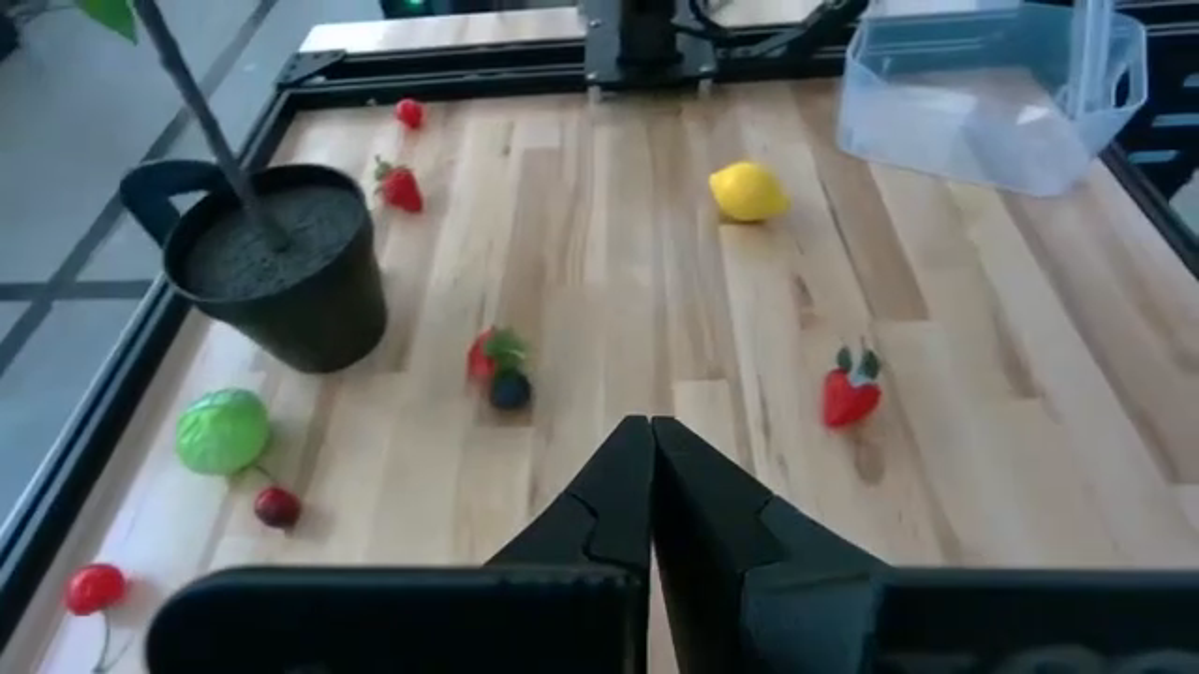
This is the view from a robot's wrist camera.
Query: Between the small red fruit at column 98, row 583 and the lemon at column 746, row 190, which one is actually bigger?
Result: the lemon
Query: If the small red fruit at column 98, row 583 stays put, which way does the strawberry at column 851, row 390 go to reach it, right or left?
Result: left
Query: Compared to the lemon at column 746, row 190, which way vertically is the black pot at column 313, row 321 in the image, down or up?
Result: down
Query: As seen in the frame, should the small red fruit at column 98, row 583 be carried up or down to reach the strawberry at column 851, row 390?
Result: up
Query: one word, left or right: which side of the black pot at column 313, row 321 is the strawberry at column 851, row 390 on in the picture?
Result: right
Query: In terms of the image's left and right, which way does the black pot at column 313, row 321 go to reach the lemon at column 746, row 190?
Result: right
